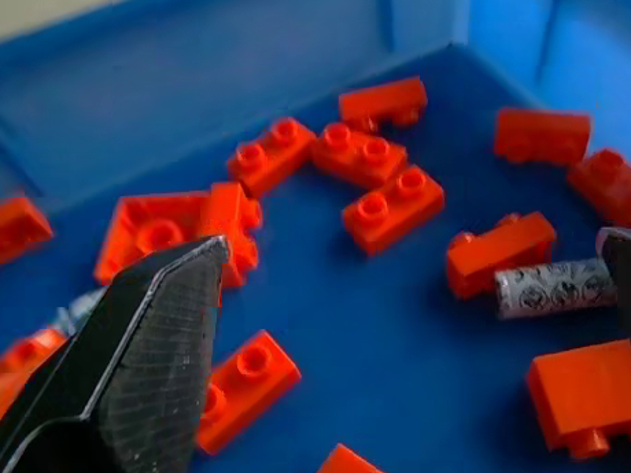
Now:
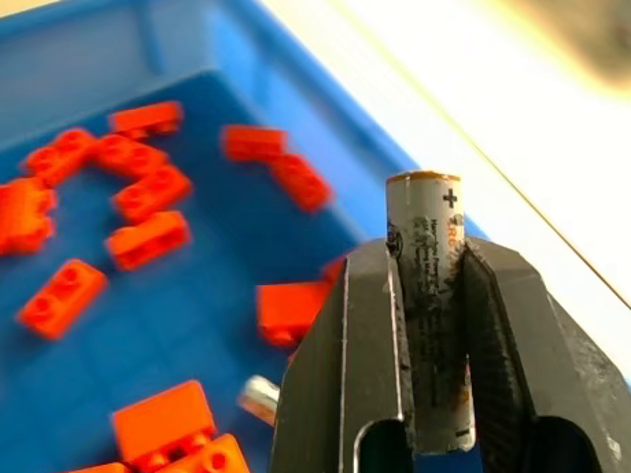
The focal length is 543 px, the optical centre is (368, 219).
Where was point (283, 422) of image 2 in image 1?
on the gripper
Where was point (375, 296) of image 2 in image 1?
on the gripper
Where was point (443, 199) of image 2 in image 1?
moved
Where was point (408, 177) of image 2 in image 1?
moved
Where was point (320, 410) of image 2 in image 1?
on the gripper
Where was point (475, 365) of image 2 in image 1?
on the gripper
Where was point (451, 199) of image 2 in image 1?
moved
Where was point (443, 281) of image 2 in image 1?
moved
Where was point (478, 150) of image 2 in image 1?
out of view
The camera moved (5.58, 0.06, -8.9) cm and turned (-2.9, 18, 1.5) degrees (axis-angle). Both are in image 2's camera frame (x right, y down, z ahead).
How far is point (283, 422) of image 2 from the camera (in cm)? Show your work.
Match in image 1: it moves with the camera, so can't triangulate
Depth by eye ≈ 6.1 cm
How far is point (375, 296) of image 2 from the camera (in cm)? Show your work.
Match in image 1: it moves with the camera, so can't triangulate
Depth by eye ≈ 7.4 cm
